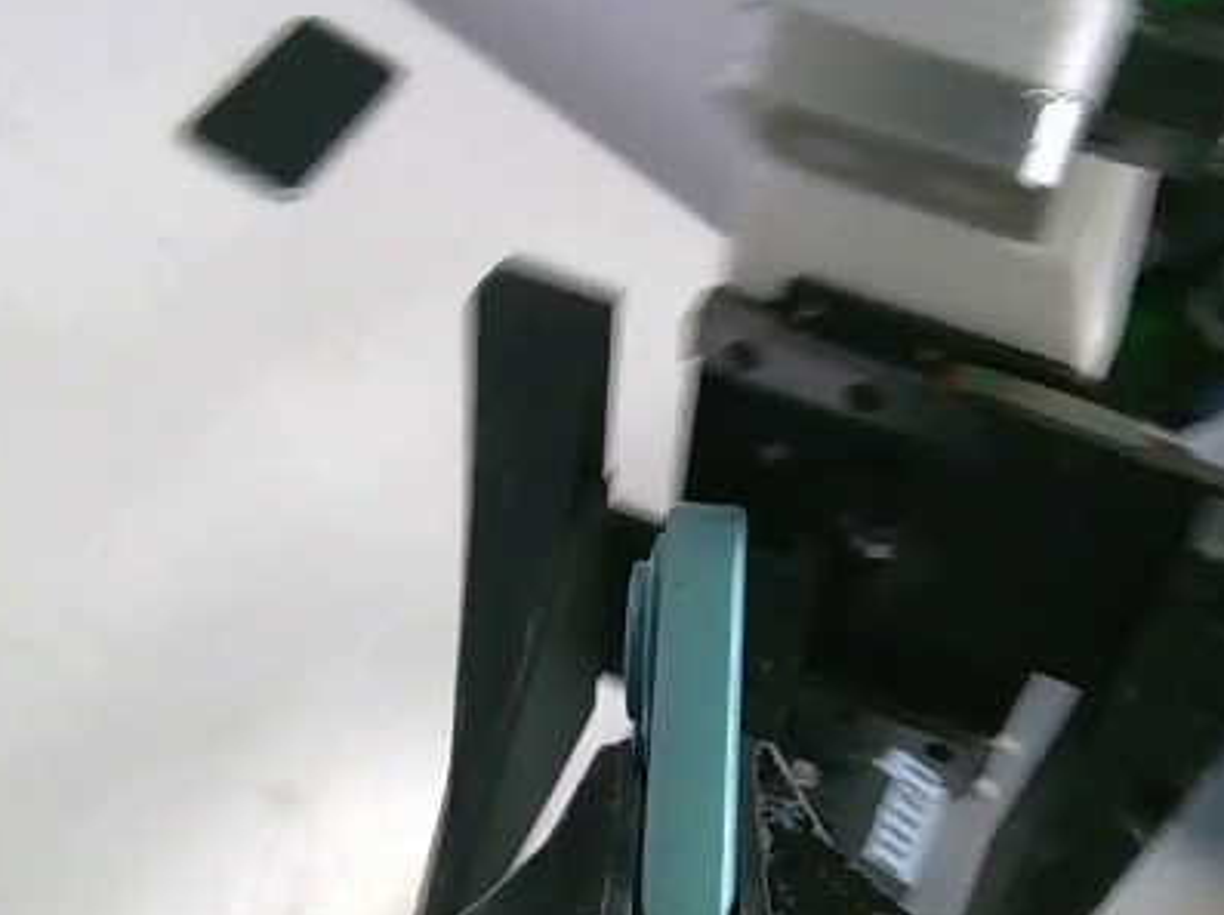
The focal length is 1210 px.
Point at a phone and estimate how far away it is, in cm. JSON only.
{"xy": [279, 121], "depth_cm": 69.6}
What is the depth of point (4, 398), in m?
0.551
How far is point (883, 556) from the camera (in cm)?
20.7
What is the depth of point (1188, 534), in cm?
17.2
